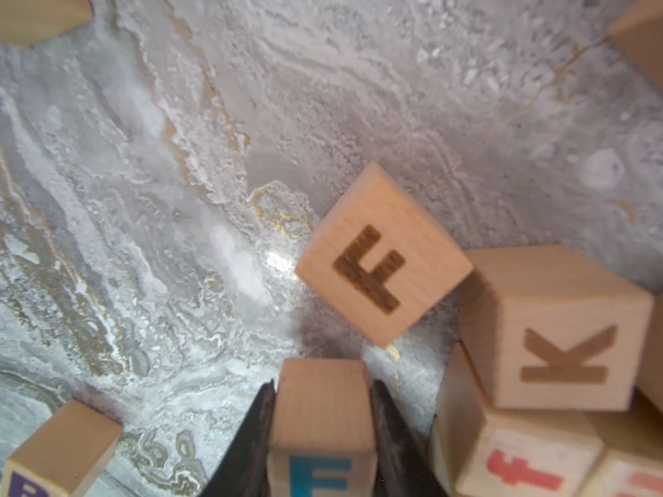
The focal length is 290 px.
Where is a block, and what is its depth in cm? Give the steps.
Position in the image: (322, 461)
Edge pixels: (271, 428), (374, 428)
Span in the image = 374 − 271 = 103 px
Actual span ≈ 2.7 cm
Depth = focal length × actual span ÷ span in the image = 290 × 2.7 ÷ 103 = 7.6 cm
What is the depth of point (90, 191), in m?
0.106
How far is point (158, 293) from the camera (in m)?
0.116
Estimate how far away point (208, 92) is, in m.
0.089
